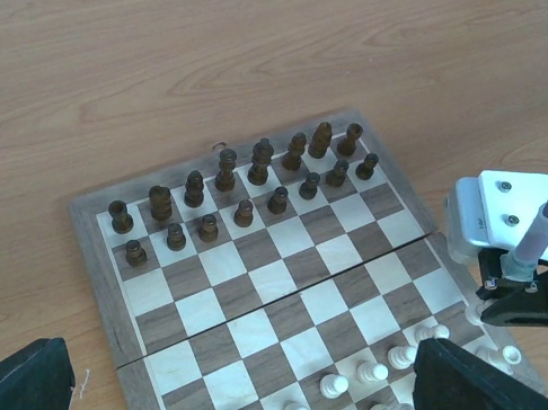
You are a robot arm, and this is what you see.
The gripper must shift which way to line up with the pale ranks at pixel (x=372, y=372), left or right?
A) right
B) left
A)

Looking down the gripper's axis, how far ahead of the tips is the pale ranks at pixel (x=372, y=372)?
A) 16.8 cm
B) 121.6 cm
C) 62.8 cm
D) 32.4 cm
A)

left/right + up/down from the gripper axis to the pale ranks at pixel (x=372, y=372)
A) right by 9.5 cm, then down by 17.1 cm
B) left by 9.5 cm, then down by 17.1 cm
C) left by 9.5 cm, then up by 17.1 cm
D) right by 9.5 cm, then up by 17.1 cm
A)

